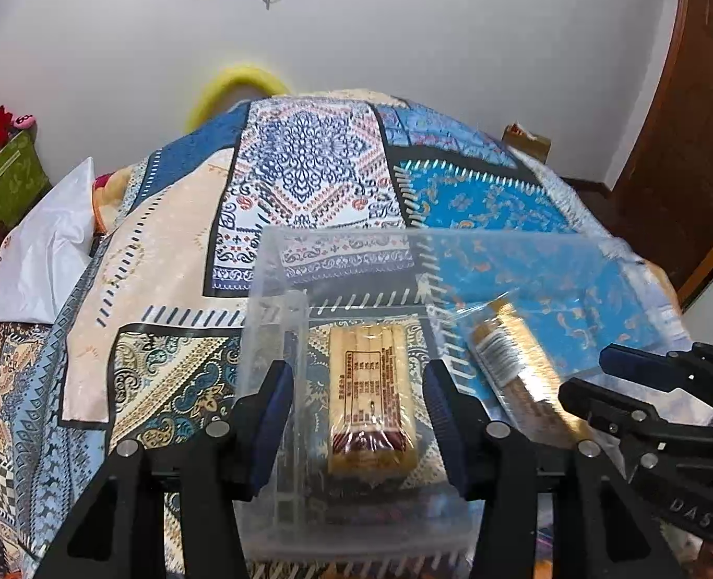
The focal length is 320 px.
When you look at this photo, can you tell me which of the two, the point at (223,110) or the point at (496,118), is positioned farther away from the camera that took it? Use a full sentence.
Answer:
Ranking the point at (223,110) and the point at (496,118) by depth, the farther comes out as the point at (496,118).
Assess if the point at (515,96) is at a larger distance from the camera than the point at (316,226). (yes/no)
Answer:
yes
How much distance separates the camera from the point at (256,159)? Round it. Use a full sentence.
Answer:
From where the picture was taken, the point at (256,159) is about 30 cm away.
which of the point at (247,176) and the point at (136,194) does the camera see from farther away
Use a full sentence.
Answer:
Out of the point at (247,176) and the point at (136,194), the one further from the camera is the point at (136,194).
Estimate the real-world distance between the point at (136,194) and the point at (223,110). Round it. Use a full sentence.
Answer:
The estimated distance from the point at (223,110) to the point at (136,194) is 77 cm.
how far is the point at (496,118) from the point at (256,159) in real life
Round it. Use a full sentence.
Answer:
The distance of the point at (256,159) from the point at (496,118) is about 132 cm.
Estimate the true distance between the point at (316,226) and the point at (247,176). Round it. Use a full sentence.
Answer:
As the crow flies, the point at (316,226) to the point at (247,176) is 9 cm.
